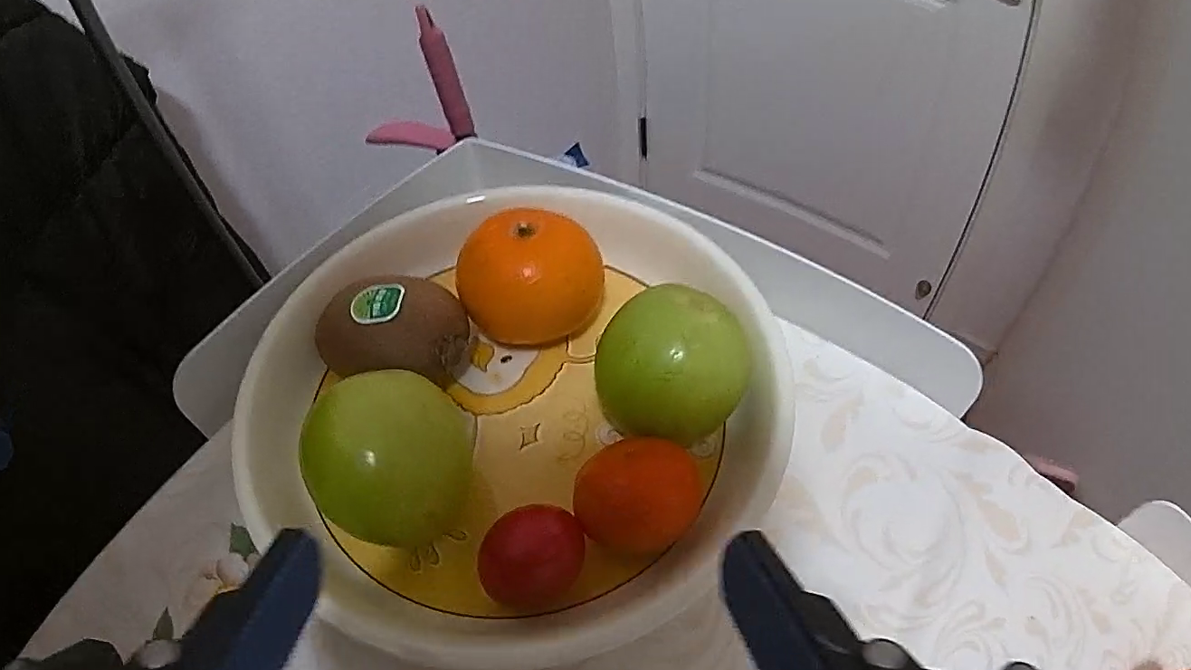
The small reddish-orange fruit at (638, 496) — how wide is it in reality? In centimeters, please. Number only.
3.6

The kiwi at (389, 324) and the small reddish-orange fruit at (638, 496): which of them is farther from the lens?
kiwi

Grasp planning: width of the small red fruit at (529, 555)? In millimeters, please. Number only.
29

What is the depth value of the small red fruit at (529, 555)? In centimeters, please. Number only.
14.7

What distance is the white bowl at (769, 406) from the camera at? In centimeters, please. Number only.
16.4

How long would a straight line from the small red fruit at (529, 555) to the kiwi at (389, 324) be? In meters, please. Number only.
0.094

